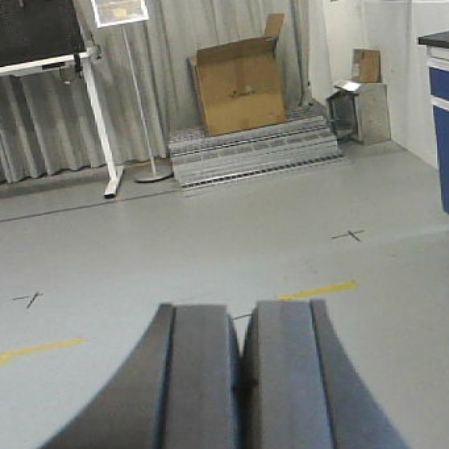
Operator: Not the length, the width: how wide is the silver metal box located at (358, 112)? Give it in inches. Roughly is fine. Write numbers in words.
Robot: fourteen inches
